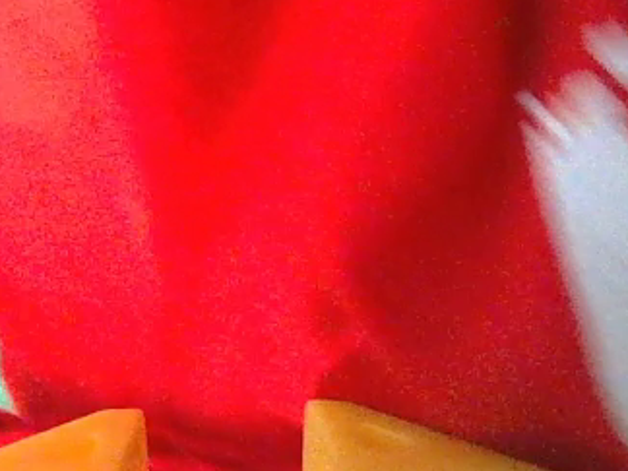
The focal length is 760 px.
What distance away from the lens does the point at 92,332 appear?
6.20 inches

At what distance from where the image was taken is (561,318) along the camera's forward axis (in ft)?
0.28

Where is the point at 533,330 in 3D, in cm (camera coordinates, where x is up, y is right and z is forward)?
(-1.0, 2.4, 8.8)

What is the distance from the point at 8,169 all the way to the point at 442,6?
118mm

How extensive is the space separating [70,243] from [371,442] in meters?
0.09

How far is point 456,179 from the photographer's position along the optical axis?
84mm

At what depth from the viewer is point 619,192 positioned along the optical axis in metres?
0.08

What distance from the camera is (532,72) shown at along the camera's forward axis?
7.8cm

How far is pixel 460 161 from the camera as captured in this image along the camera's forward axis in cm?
8.3

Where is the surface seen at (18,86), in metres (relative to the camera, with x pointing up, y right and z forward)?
(0.031, -0.061, 0.149)

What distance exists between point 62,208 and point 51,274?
20 millimetres

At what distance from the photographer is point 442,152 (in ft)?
0.27

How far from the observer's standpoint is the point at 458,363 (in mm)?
93

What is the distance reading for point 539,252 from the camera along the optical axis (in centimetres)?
8.5

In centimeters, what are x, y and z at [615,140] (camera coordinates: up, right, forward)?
(0.9, 2.9, 7.6)
